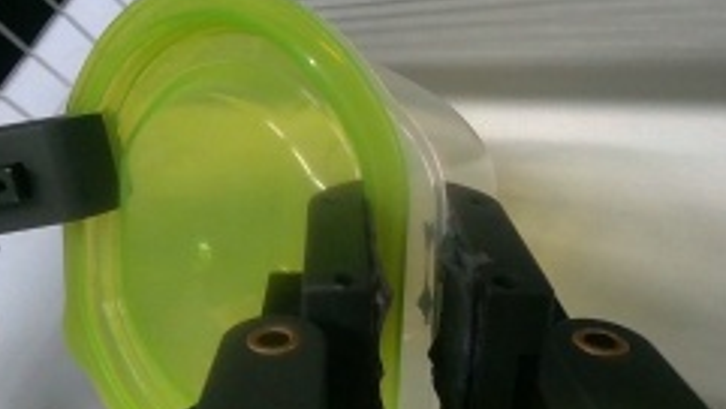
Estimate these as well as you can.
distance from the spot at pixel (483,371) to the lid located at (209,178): 9 centimetres
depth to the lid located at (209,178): 15 centimetres
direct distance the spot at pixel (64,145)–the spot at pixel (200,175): 3 centimetres
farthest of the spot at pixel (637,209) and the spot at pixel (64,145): The spot at pixel (637,209)
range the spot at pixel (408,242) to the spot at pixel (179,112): 7 centimetres
